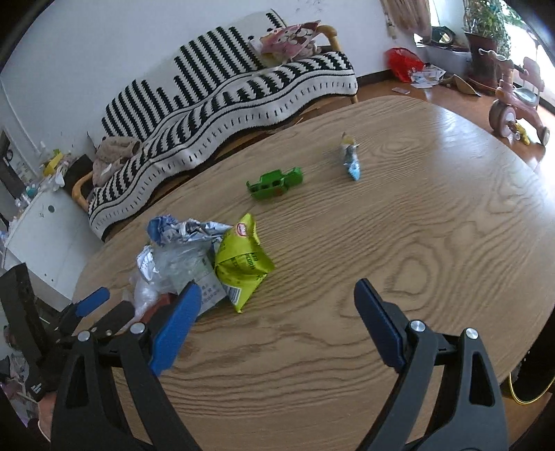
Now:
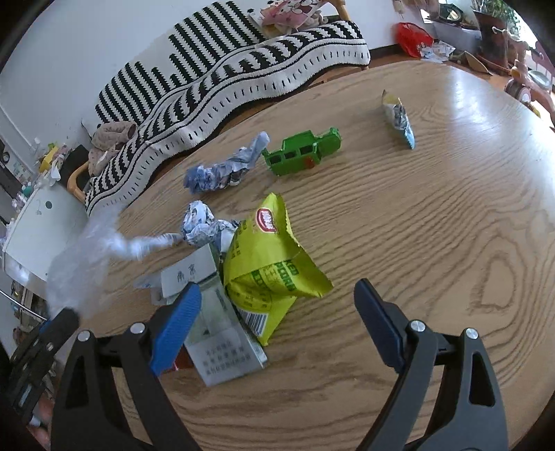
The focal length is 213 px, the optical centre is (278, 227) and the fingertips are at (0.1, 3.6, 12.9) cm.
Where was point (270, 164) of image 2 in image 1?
[251, 192]
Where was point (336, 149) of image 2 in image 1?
[300, 182]
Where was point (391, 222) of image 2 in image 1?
[328, 234]
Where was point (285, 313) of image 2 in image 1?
[252, 290]
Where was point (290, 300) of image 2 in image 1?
[256, 282]
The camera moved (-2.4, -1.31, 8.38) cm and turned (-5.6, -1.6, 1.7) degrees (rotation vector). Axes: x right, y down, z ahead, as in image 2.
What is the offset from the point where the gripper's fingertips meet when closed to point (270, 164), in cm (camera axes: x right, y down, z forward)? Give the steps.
Match in image 1: (251, 192)
Lens distortion: small
With the camera's turn undone = (251, 192) rotated by (5.6, 1.6, -1.7) degrees = (255, 171)
Parallax in x = 255 - 270 = -15 px
Pixels from centre = 255 - 278 = -23 px
Depth = (focal length × move right - pixels from centre × move ahead) / parallax = (213 × (-2.4) - (-23) × 8.38) / (-15) = (-511.2 - (-192.74)) / (-15) = -318.46 / (-15) = 21.2 cm
Right of the camera ≈ -0.8 cm
Down from the camera ≈ -6.5 cm
From the fingertips = (right, down, depth) - fingertips = (-0.8, -6.5, 21.2) - (0.1, 3.6, 12.9) = (-0.9, -10.1, 8.3) cm
Would the fingertips close on that exact spot? no
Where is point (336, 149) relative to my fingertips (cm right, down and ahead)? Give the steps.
Match in image 1: (300, 182)
Lens distortion: too large to triangulate
Depth by eye ≈ 20.1 cm
Right of the camera ≈ 5.9 cm
Down from the camera ≈ -7.9 cm
From the fingertips = (right, down, depth) - fingertips = (5.9, -7.9, 20.1) - (0.1, 3.6, 12.9) = (5.8, -11.5, 7.2) cm
Would the fingertips close on that exact spot? no
